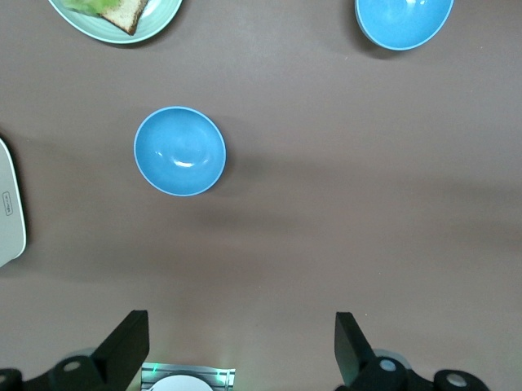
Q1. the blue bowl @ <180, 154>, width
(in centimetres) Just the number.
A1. 13.3

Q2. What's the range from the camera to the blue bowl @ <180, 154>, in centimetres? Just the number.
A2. 50.1

